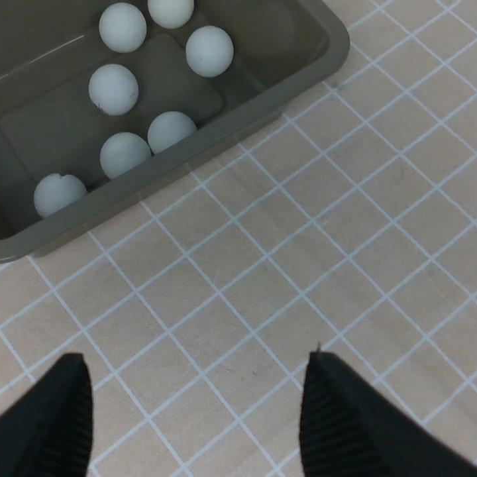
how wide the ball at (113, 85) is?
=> My estimate is 4.0 centimeters.
